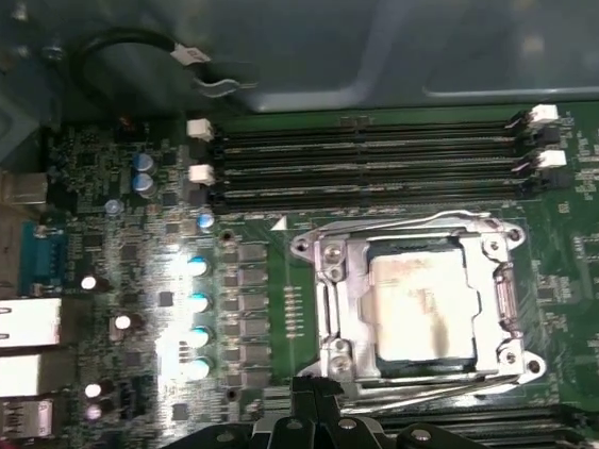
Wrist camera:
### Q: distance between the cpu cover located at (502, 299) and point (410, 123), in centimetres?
Around 8.7 centimetres.

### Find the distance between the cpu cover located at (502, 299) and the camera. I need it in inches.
The depth is 7.0 inches.

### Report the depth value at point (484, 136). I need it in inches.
About 7.7 inches.

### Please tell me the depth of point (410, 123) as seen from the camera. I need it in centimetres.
Estimated at 19.6 centimetres.

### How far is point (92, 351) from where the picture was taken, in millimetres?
171 millimetres.

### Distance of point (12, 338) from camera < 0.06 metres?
no

